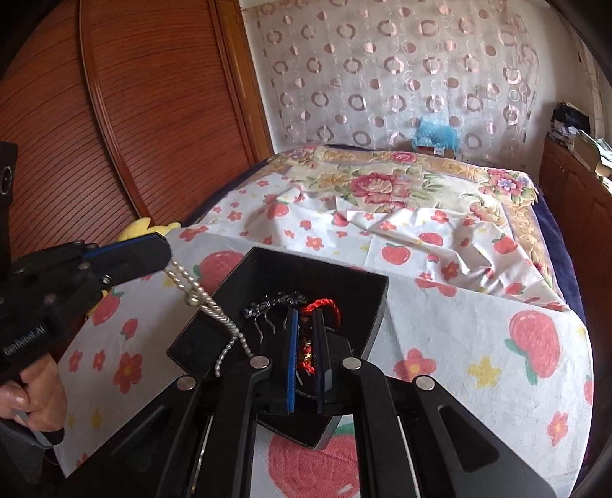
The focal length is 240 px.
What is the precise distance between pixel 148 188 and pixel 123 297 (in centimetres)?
64.6

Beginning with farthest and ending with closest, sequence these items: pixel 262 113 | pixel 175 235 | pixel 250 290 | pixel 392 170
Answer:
pixel 262 113
pixel 392 170
pixel 175 235
pixel 250 290

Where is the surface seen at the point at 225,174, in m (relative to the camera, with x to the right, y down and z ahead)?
(-0.405, -0.424, 1.104)

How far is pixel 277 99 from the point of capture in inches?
70.86

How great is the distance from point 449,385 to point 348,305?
0.370ft

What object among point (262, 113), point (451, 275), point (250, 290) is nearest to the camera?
point (250, 290)

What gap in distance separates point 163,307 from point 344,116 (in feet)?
6.455

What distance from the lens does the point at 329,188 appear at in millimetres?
976

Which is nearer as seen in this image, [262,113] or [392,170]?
[392,170]

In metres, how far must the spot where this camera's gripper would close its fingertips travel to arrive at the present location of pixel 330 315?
0.078

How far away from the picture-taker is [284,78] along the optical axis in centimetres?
162.5

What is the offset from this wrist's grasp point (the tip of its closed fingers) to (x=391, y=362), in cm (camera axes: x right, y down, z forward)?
(7.0, 4.8, 4.1)

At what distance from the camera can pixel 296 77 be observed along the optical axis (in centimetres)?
158.7

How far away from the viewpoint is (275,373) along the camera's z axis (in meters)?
0.077

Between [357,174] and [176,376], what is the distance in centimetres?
106.1

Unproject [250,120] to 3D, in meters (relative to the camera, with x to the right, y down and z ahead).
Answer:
(-0.308, -0.775, 1.144)

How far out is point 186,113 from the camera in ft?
2.605

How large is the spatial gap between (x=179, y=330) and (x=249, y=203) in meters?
0.706

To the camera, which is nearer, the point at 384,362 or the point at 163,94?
the point at 384,362

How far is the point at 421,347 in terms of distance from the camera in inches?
6.80

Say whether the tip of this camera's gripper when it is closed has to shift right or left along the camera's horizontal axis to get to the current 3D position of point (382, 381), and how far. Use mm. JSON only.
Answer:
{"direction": "right", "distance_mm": 25}

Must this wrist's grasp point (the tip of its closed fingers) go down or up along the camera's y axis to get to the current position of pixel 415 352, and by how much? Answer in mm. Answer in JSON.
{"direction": "down", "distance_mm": 43}

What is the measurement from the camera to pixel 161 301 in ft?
0.885

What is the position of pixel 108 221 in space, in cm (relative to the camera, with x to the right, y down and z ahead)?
(-73.1, -13.6, 64.6)

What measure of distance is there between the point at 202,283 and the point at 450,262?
56.5 cm

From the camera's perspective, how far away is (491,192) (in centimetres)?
77.3

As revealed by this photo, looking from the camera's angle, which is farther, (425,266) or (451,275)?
(425,266)
